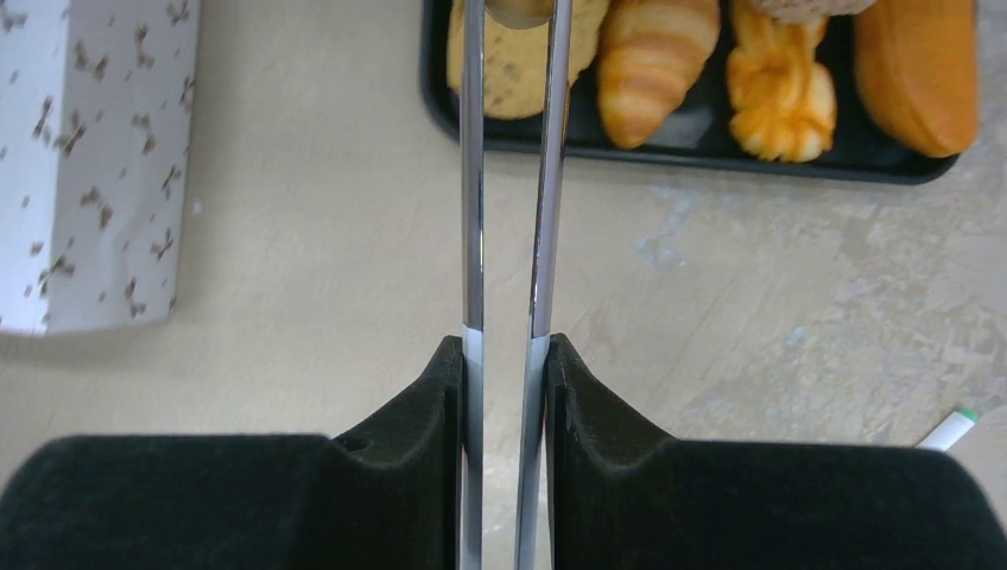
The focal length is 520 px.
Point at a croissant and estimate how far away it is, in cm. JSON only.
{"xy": [659, 32], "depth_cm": 27.1}
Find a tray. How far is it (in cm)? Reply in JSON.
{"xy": [690, 143], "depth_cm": 31.7}
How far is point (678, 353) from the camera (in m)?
0.325
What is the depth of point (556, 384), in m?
0.109
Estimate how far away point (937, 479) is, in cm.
3.3
